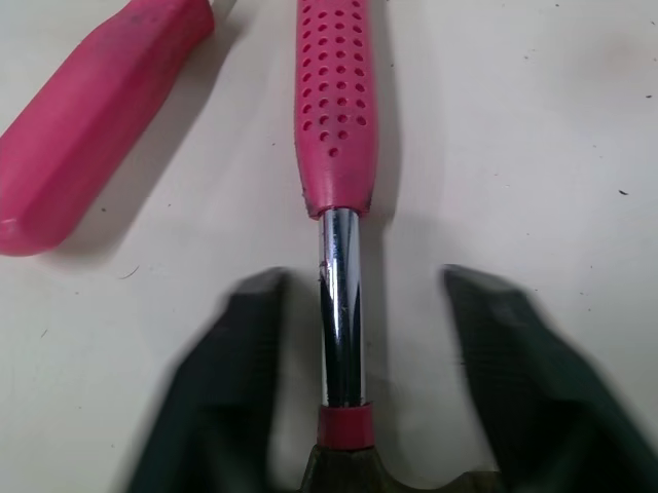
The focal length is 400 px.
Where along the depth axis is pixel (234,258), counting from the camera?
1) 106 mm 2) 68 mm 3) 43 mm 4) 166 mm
1)
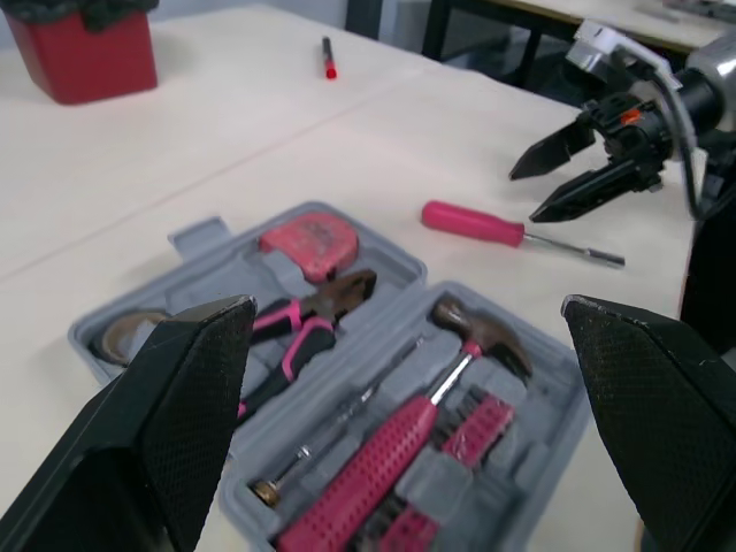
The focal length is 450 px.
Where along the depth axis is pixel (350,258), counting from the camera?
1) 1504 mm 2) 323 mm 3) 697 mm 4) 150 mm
2)
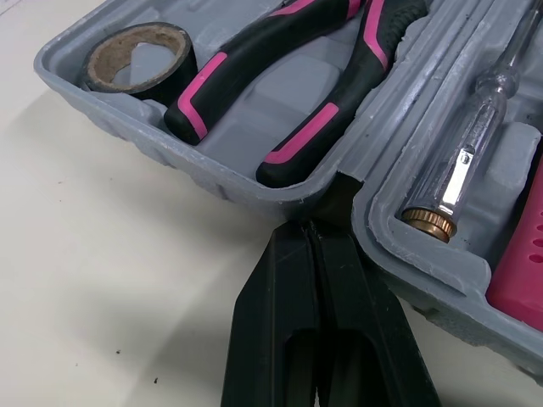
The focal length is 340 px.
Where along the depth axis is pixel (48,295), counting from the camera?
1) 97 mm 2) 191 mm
1)
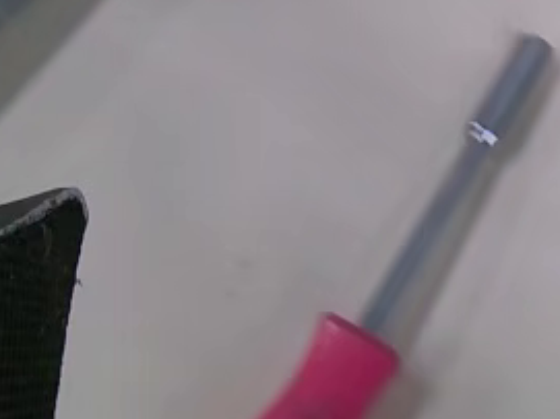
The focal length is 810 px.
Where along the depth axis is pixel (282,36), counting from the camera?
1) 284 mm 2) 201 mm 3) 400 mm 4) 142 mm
2)
